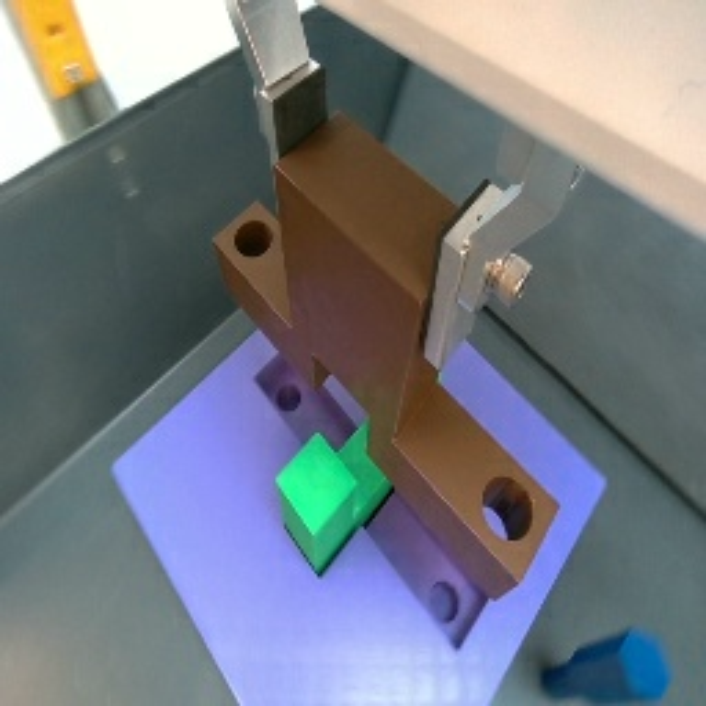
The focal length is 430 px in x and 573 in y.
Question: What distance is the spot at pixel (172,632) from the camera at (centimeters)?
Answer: 28.3 centimeters.

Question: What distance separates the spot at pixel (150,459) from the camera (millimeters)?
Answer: 278 millimeters.

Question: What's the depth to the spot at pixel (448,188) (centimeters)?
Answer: 41.1 centimeters.

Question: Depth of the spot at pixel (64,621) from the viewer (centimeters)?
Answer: 28.3 centimeters.

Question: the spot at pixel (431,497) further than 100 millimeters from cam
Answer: Yes.

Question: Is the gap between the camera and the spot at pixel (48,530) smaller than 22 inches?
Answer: Yes.

